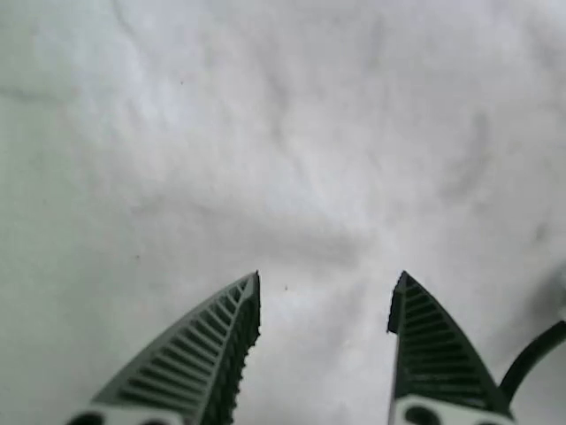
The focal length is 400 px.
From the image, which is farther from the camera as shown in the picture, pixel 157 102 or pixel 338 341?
pixel 338 341

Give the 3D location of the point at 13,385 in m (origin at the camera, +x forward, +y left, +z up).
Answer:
(0.151, 0.098, -0.067)

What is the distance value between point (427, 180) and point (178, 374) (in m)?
0.083

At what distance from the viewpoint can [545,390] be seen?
0.452 ft

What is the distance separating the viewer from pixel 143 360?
85mm

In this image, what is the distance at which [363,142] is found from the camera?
0.113 meters

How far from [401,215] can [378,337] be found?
43 millimetres

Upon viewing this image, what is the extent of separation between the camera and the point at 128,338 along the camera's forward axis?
0.459 ft

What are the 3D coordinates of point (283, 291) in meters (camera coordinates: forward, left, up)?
(0.130, -0.003, -0.027)

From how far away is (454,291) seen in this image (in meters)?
0.126

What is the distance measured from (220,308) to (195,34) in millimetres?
73

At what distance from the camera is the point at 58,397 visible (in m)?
0.152

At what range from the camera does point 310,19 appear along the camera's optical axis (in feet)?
0.343

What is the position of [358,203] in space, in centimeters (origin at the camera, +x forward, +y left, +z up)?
(11.9, -2.5, 0.1)

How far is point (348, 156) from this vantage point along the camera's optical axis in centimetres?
11.5

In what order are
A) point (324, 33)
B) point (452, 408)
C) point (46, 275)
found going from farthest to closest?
point (46, 275)
point (324, 33)
point (452, 408)

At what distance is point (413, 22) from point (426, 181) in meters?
0.042

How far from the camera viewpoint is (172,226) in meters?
0.125

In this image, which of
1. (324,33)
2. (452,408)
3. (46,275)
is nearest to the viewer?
(452,408)

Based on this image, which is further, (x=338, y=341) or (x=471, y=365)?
(x=338, y=341)

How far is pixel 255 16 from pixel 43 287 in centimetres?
10.9
